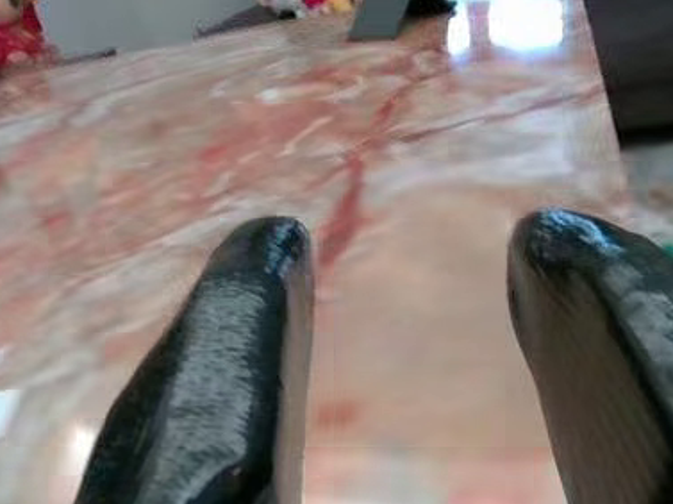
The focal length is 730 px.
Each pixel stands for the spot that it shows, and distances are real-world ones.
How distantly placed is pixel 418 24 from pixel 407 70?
180 millimetres

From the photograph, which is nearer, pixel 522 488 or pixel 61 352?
pixel 522 488

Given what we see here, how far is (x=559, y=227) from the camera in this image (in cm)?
9.0

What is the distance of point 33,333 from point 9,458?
9.7cm

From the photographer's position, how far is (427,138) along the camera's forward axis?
0.48m

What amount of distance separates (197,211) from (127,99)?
1.321 ft

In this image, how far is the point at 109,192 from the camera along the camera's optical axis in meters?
0.52

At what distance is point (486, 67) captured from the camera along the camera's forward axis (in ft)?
1.98

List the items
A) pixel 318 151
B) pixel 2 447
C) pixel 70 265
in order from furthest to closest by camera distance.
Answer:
pixel 318 151 > pixel 70 265 > pixel 2 447

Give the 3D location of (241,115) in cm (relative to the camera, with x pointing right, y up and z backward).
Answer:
(-8.2, 11.6, -62.9)

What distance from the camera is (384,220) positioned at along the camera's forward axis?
1.261ft

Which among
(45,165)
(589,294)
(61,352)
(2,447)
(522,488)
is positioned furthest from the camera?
(45,165)

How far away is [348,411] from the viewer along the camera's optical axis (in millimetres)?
254

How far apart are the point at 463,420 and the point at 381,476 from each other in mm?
34

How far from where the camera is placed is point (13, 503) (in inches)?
9.73

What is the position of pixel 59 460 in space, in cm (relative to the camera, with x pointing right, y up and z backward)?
(-10.3, -7.7, -26.3)

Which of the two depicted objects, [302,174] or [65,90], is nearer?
[302,174]

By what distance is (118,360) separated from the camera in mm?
315

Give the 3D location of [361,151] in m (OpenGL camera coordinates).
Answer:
(0.015, 0.066, -0.483)

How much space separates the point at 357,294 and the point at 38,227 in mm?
270

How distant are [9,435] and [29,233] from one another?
0.757 feet

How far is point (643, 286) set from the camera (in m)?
0.07

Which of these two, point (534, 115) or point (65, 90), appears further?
point (65, 90)
